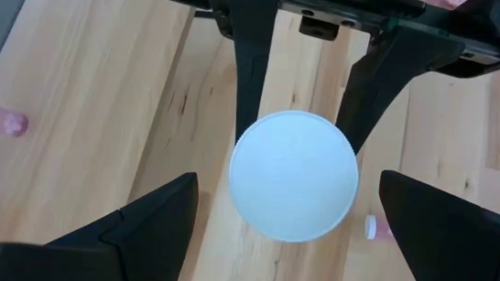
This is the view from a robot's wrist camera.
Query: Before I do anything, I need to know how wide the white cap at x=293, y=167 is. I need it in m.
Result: 0.040 m
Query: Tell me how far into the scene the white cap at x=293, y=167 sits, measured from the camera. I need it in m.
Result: 0.094 m
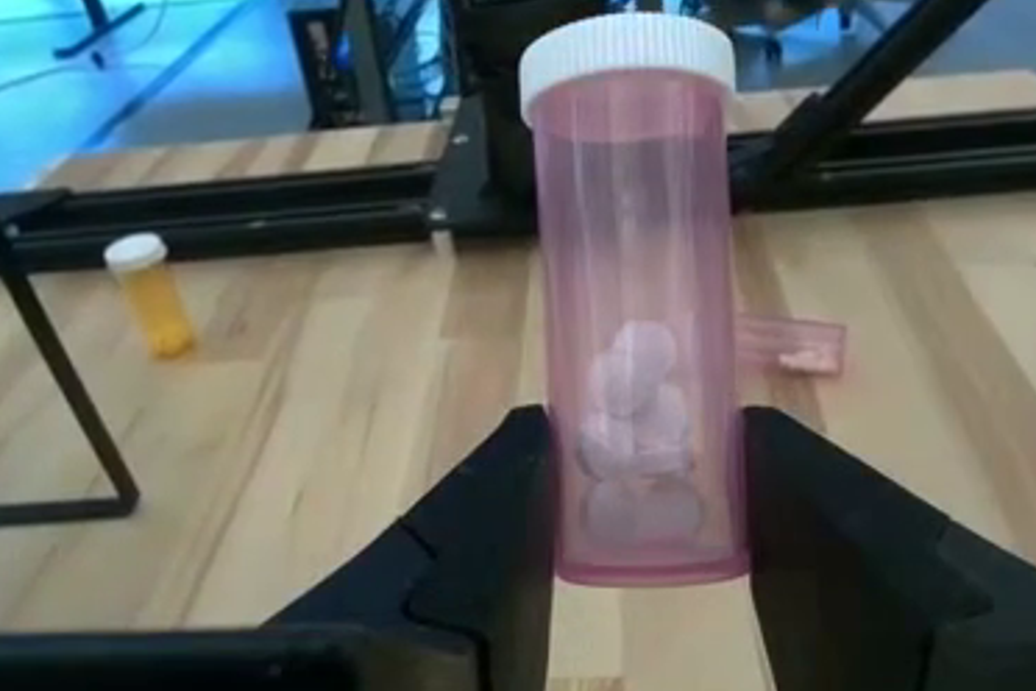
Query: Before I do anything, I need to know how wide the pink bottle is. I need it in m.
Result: 0.021 m
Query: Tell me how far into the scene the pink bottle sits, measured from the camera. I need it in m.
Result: 0.100 m
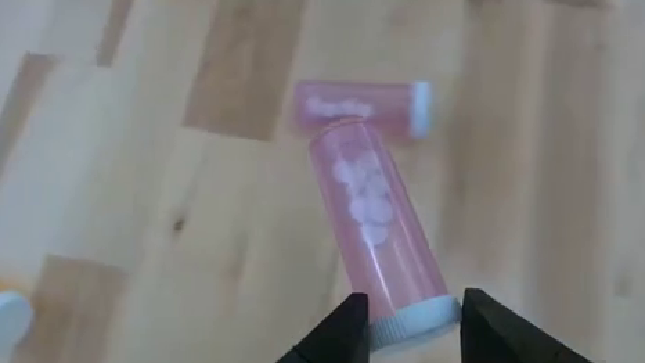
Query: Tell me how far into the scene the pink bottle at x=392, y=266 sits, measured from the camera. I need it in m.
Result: 0.116 m
